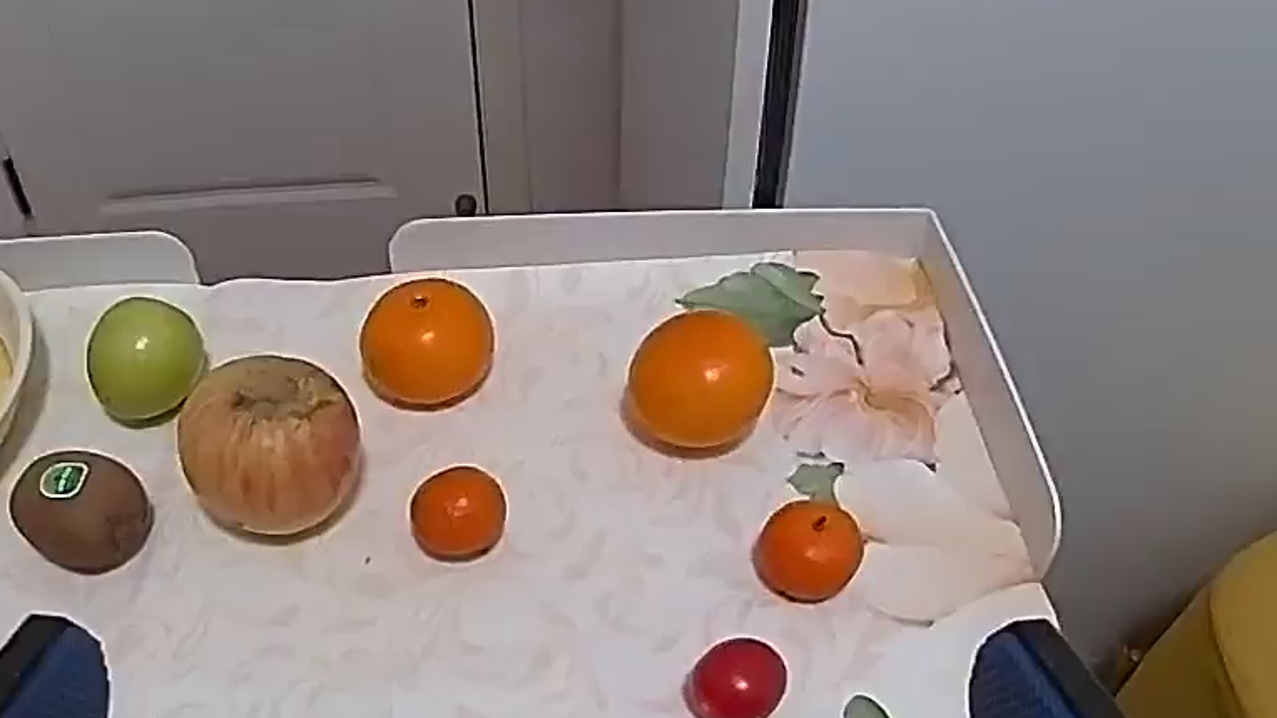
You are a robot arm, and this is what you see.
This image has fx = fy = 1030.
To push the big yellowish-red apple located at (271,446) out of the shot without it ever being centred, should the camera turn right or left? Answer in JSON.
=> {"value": "right"}
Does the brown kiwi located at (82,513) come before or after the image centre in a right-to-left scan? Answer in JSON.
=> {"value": "after"}
